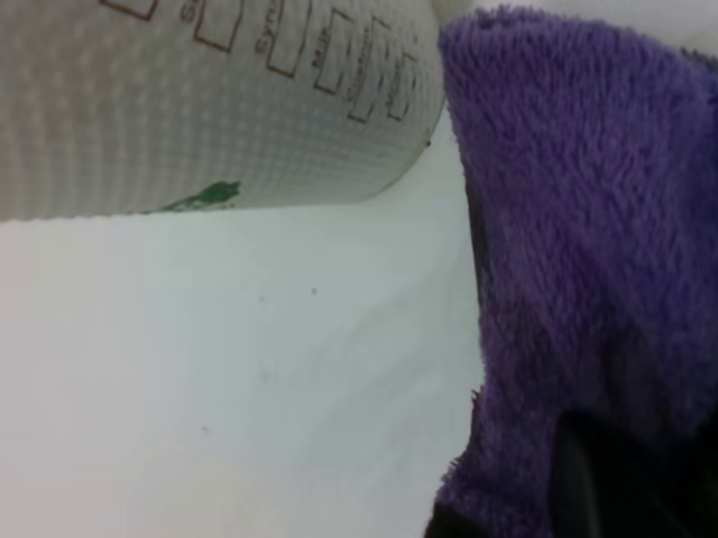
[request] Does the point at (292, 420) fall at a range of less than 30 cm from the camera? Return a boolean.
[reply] true
